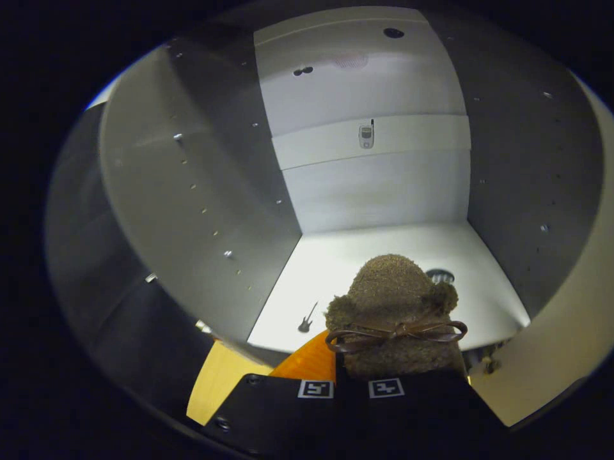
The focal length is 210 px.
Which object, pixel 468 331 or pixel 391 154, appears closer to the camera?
pixel 468 331

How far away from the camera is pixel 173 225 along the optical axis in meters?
0.175

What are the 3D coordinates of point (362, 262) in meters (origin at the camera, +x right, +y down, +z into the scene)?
(0.087, 0.060, 0.318)

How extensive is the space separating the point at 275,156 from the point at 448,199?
0.327 meters

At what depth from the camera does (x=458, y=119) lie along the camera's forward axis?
22.5cm

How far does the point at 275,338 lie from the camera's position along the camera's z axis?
0.235 metres

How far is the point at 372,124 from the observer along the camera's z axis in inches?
11.16

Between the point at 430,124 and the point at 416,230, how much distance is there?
0.221 m

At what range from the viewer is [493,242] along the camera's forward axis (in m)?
0.222

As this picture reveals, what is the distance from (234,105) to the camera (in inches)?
9.73

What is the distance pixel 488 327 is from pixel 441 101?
0.379 metres

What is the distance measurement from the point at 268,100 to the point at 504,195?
416 mm

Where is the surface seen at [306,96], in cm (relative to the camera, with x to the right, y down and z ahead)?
(-1.7, -25.8, 28.7)

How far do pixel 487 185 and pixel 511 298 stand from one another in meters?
0.193

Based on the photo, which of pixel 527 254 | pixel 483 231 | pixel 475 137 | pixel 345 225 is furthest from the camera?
pixel 345 225

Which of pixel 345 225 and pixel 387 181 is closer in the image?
pixel 387 181

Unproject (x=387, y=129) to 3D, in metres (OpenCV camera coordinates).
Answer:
(0.118, -0.187, 0.281)

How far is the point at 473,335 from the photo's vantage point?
14.4 centimetres

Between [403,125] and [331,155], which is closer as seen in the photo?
[403,125]

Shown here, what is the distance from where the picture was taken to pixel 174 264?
17.1 centimetres

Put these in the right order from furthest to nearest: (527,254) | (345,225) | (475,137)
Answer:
(345,225) → (475,137) → (527,254)

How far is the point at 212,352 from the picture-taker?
0.556 m

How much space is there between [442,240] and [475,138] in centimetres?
20.8
